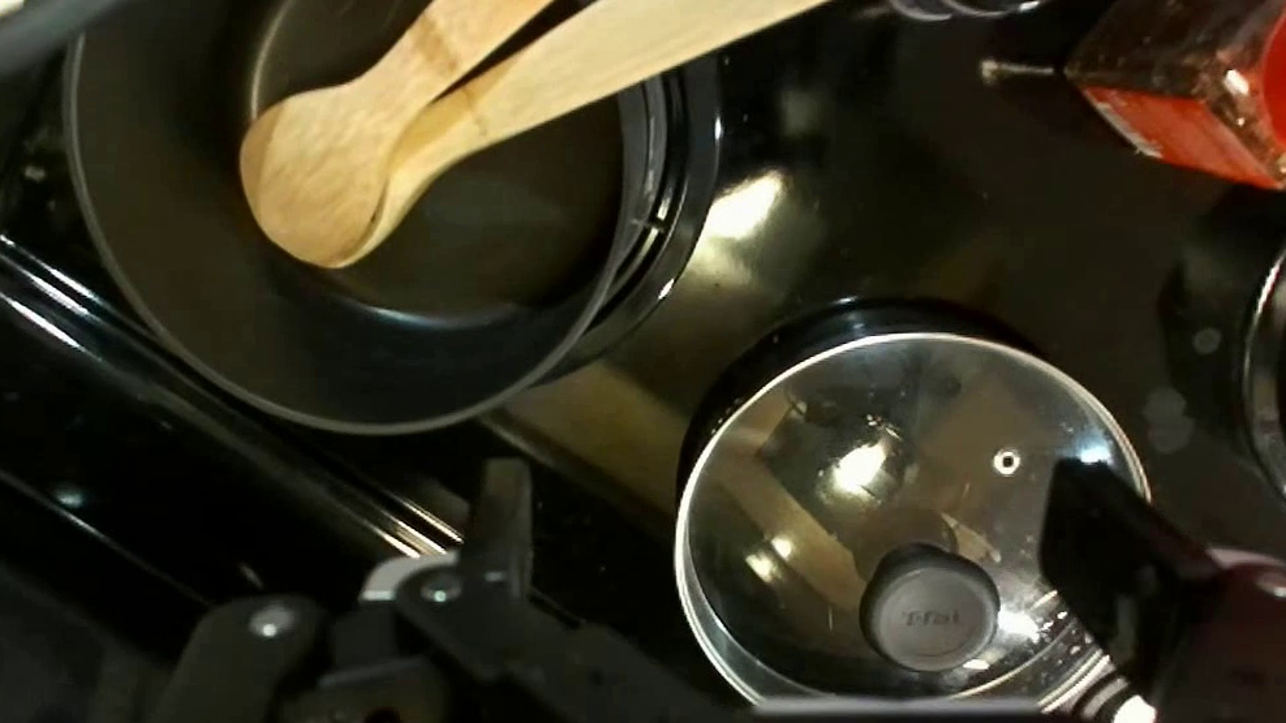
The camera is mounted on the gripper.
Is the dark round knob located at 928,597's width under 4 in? Yes.
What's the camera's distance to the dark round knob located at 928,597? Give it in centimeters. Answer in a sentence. The distance from the camera to the dark round knob located at 928,597 is 37.1 cm.
